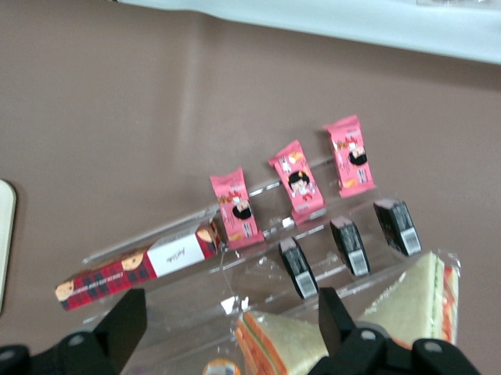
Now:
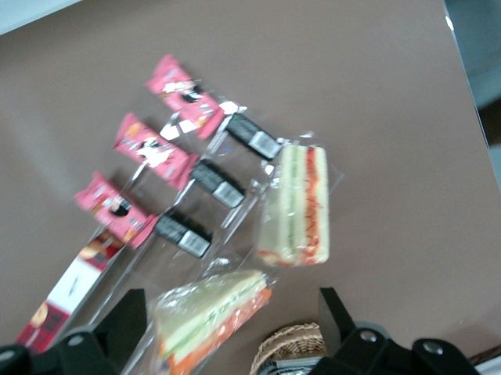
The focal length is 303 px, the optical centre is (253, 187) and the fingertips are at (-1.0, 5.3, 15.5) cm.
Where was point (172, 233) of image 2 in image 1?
[294, 266]
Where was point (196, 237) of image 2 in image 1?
[310, 280]
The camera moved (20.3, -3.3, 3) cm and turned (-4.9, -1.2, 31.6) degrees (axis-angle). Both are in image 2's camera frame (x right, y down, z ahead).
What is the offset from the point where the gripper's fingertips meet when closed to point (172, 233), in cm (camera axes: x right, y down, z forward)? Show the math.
Same point in image 1: (294, 266)
Lens distortion: small
Corrected for the turn = (294, 266) rotated by (4.9, 1.2, -31.6) degrees = (328, 206)
Disparity in x = 328 − 172 = 156 px
Pixels from centre = 328 − 253 = 75 px
Depth = (focal length × move right − pixels from centre × move ahead) ÷ disparity = (303 × 20.3 − 75 × 3) ÷ 156 = (6150.9 − 225) ÷ 156 = 5925.9 ÷ 156 = 38.0 cm
Right of the camera = (x − centre x) × depth ÷ focal length = (172 − 253) × 38.0 ÷ 303 = -10.2 cm
Down from the camera = (y − centre y) × depth ÷ focal length = (233 − 187) × 38.0 ÷ 303 = 5.8 cm
Offset = (right, down, depth) − fingertips = (-10.2, 5.8, 38.0) − (-1.0, 5.3, 15.5) = (-9.2, 0.5, 22.5) cm
Between the fingers? no
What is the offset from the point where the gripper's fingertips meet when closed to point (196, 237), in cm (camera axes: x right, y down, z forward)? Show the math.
Same point in image 1: (310, 280)
Lens distortion: small
Corrected for the turn = (310, 280) rotated by (4.9, 1.2, -31.6) degrees = (348, 210)
Disparity in x = 348 − 196 = 152 px
Pixels from centre = 348 − 253 = 95 px
Depth = (focal length × move right − pixels from centre × move ahead) ÷ disparity = (303 × 20.3 − 95 × 3) ÷ 152 = (6150.9 − 285) ÷ 152 = 5865.9 ÷ 152 = 38.6 cm
Right of the camera ≈ -7.4 cm
Down from the camera ≈ 6.3 cm
Offset = (right, down, depth) − fingertips = (-7.4, 6.3, 38.6) − (-1.0, 5.3, 15.5) = (-6.4, 1.0, 23.1) cm
Between the fingers? no
